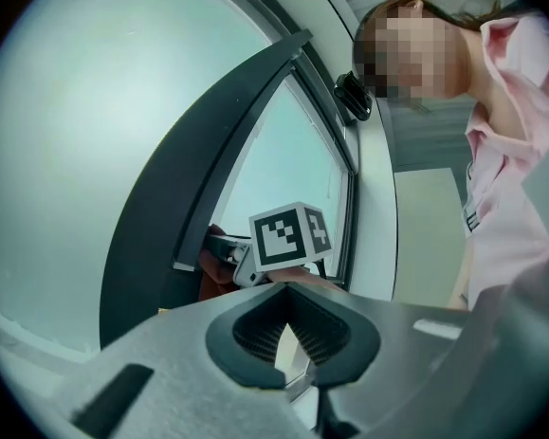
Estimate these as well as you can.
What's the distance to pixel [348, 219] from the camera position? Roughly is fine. 845 mm.
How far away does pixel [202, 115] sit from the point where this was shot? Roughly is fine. 179 mm.
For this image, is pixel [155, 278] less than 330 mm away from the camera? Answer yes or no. Yes.
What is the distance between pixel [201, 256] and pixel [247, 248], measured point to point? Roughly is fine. 93 mm.
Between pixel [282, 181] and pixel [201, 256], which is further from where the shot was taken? Pixel [282, 181].
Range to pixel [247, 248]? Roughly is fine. 170 mm.
